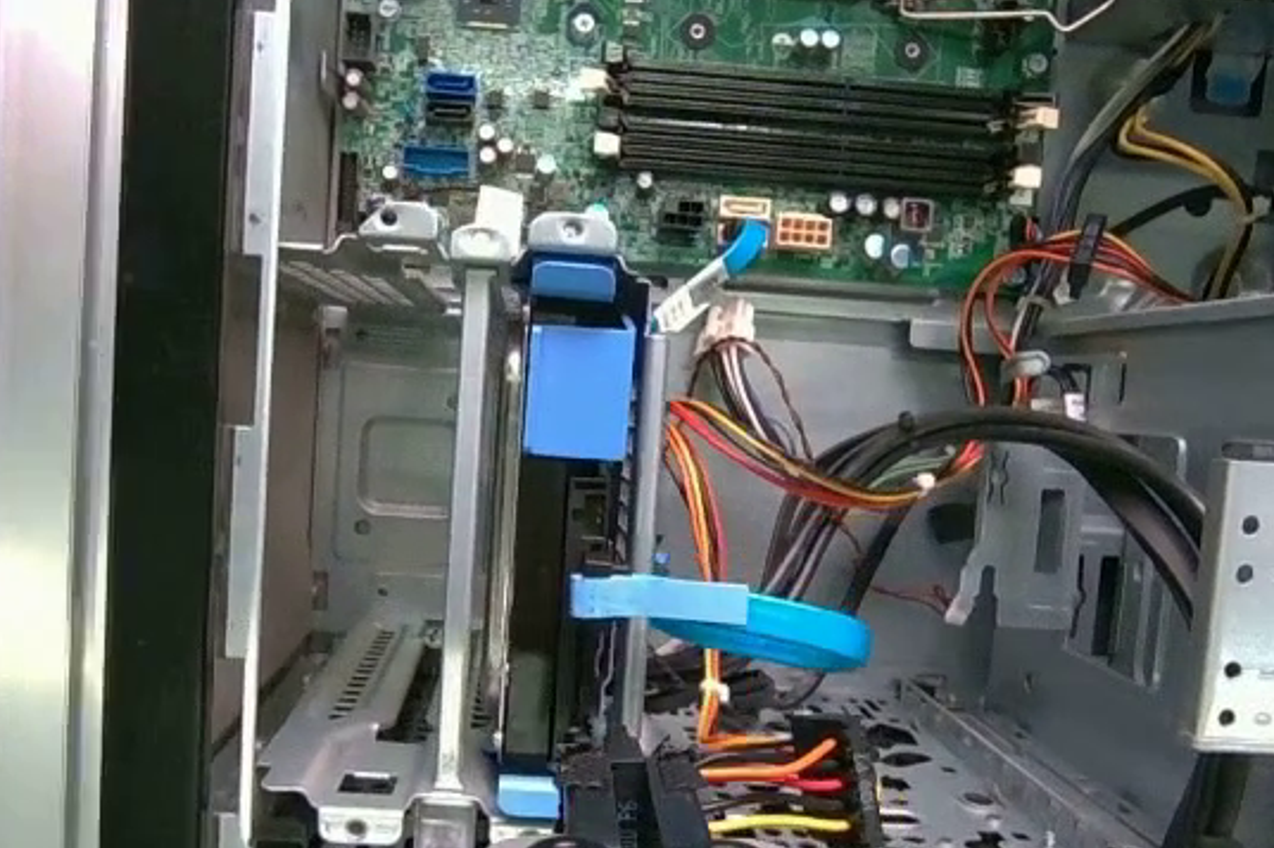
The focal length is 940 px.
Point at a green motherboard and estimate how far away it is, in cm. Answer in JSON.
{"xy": [638, 46], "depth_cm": 32.2}
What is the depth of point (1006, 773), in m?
0.265
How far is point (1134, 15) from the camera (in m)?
0.313
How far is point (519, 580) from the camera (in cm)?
19.6
